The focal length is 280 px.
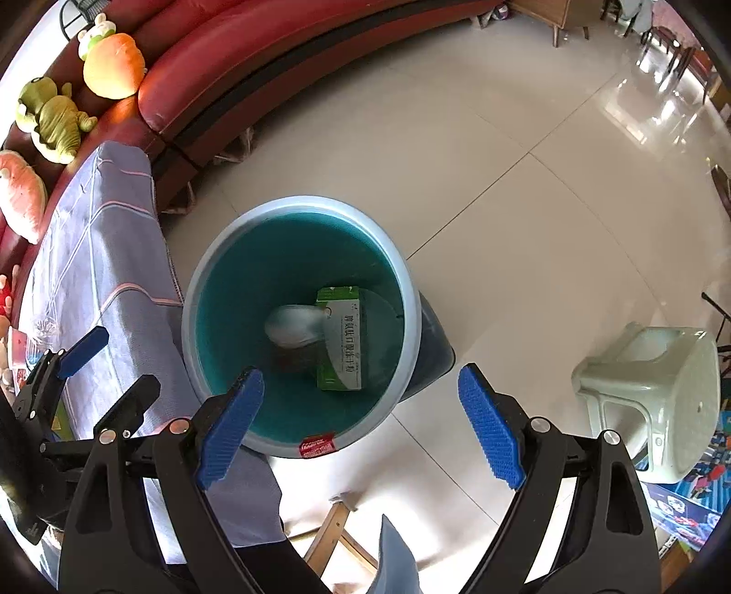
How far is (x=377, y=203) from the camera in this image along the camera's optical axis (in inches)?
27.88

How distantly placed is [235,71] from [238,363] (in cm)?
72.0

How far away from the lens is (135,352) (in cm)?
18.5

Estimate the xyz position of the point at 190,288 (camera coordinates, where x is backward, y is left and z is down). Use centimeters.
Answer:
(-25.3, 17.6, -0.8)

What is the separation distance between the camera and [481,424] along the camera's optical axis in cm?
8.3

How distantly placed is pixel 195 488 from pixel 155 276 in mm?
308

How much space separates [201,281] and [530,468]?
29.8 centimetres

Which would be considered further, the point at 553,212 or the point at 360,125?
the point at 360,125

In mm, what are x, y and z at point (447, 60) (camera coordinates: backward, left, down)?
(-787, -346, -935)

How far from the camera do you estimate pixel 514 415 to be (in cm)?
7.4

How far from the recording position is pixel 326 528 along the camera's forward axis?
17.36 inches

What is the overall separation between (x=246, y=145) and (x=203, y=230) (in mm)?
320

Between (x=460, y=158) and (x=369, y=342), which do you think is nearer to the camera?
(x=369, y=342)

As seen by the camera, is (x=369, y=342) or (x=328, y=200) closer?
(x=328, y=200)

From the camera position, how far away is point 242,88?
57.7 cm

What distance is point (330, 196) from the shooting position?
738 mm

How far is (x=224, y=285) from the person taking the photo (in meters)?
0.282

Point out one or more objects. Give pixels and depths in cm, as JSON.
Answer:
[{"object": "green-and-white carton", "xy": [340, 337], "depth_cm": 42.7}]
